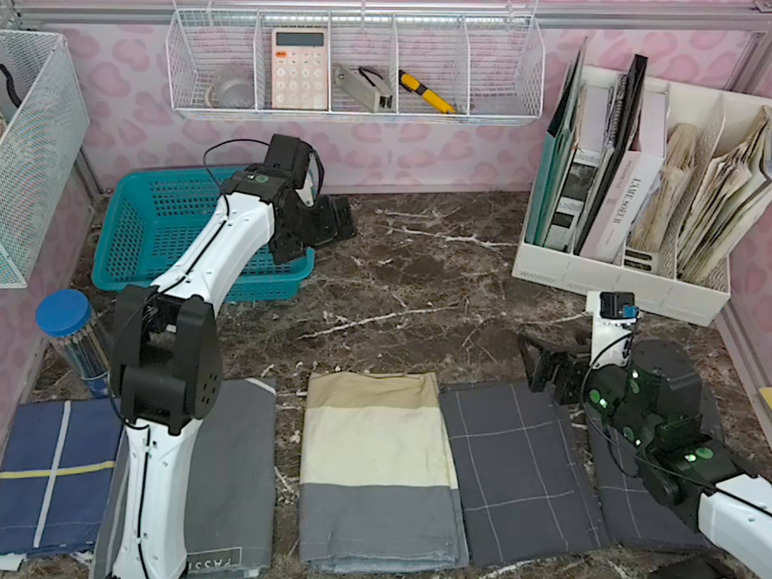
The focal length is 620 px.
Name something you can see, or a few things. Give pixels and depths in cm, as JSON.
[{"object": "grey stapler", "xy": [370, 93], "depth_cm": 91.3}, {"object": "metal tape roll", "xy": [237, 96], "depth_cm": 98.7}, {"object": "blue lidded pencil jar", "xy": [65, 317], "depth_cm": 80.8}, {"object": "stack of paper envelopes", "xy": [725, 198], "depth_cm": 93.7}, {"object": "pink white calculator", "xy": [299, 83], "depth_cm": 96.8}, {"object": "pink white book", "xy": [613, 225], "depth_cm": 101.0}]
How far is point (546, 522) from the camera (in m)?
0.824
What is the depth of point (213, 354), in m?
0.603
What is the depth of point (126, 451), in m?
0.876
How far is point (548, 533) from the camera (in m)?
0.811
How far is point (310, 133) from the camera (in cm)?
118.5
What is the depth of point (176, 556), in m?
0.661
